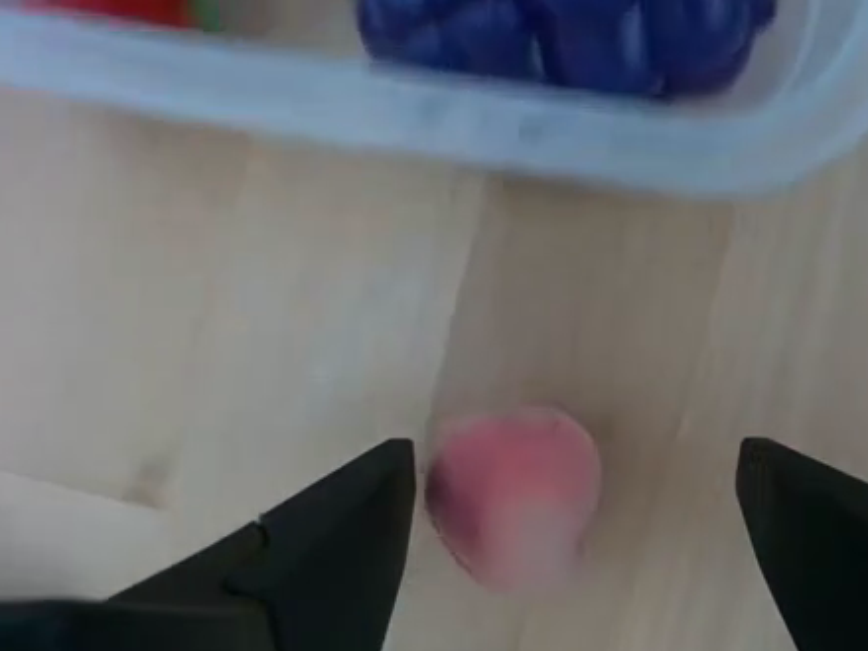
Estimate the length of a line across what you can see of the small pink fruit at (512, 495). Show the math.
True span ≈ 3.3 cm
Endpoints: (512, 409), (512, 590)
Span in pixels = 590 - 409 = 181 px
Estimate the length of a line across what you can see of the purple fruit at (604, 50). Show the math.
True span ≈ 5.5 cm
Endpoints: (367, 50), (750, 50)
Span in pixels = 750 - 367 = 383 px
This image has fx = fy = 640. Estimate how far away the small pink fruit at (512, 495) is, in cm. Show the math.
Depth = focal length · true span / span in pixels = 640 · 3.3 / 181 = 11.7 cm
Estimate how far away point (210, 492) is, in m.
0.128
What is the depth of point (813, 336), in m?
0.125
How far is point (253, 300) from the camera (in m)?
0.126
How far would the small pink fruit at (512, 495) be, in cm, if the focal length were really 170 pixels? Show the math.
Depth = focal length · true span / span in pixels = 170 · 3.3 / 181 = 3.1 cm
